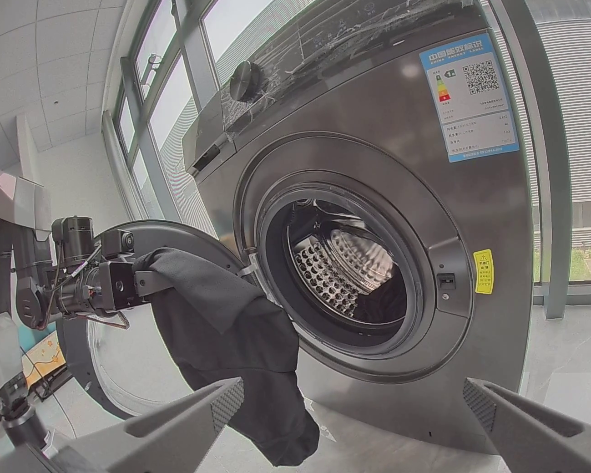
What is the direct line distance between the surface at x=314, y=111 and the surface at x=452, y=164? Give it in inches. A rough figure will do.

roughly 7 inches

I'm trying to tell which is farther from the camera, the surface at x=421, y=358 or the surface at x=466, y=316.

the surface at x=421, y=358

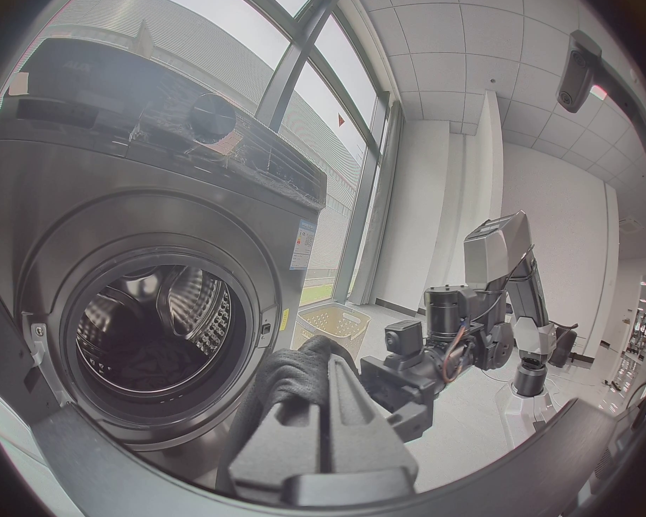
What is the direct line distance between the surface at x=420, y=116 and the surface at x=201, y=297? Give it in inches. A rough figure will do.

roughly 130 inches

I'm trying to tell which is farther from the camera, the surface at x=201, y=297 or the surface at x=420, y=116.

the surface at x=420, y=116

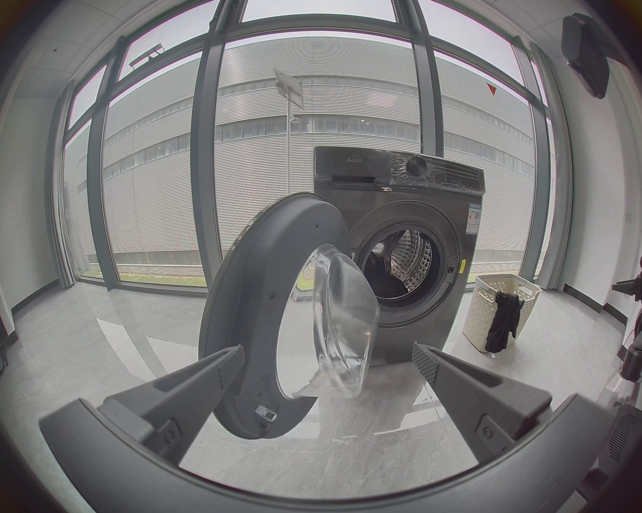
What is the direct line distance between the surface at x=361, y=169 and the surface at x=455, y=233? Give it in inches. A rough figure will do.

roughly 15 inches

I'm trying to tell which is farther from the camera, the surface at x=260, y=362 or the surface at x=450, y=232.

the surface at x=450, y=232

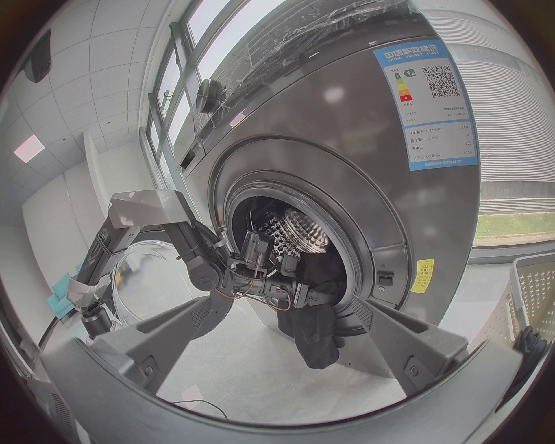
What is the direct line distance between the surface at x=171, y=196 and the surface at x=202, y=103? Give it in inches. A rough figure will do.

roughly 6 inches

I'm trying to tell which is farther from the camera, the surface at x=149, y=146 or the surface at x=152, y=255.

the surface at x=149, y=146

